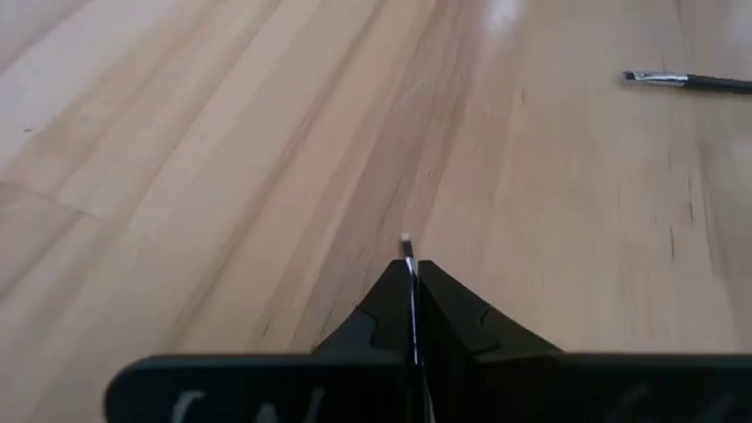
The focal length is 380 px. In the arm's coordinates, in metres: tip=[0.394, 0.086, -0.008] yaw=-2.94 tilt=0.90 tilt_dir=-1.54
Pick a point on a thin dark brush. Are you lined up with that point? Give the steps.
Thin dark brush: pixel (408, 249)
Spot straight below the gripper: (414, 281)
Gap right in the image ~ -0.001 m
Gap up in the image ~ 0.009 m
Image right, in the arm's axes = (cos(yaw), sin(yaw)) = (cos(-2.94), sin(-2.94)) = (-0.980, -0.200)
Image up, in the arm's axes = (-sin(yaw), cos(yaw)) = (0.200, -0.980)
Move = gap right * image right + gap up * image up = -0.001 * (-0.980, -0.200) + 0.009 * (0.200, -0.980) = (0.003, -0.009) m
Target = tip + move = (0.394, 0.086) + (0.003, -0.009) = (0.397, 0.077) m
Distance to move = sqrt(0.003**2 + (-0.009)**2) = 0.009 m
Lined up (within 0.02 m)? 0.009 < 0.02, so yes
